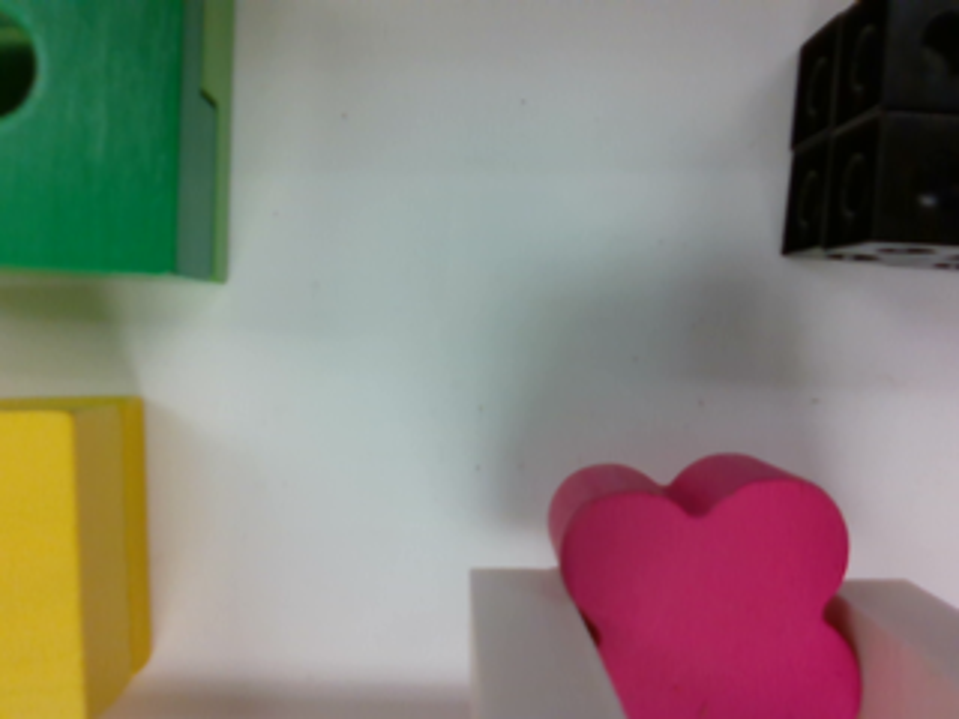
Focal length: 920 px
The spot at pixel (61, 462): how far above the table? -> approximately 2.9 cm
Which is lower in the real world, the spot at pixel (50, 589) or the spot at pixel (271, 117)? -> the spot at pixel (271, 117)
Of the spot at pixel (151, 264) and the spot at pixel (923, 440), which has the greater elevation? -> the spot at pixel (151, 264)
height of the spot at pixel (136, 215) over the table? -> approximately 2.9 cm
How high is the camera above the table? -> approximately 17.1 cm
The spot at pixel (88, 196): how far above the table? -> approximately 2.9 cm
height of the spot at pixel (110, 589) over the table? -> approximately 1.7 cm
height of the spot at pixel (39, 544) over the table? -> approximately 2.9 cm
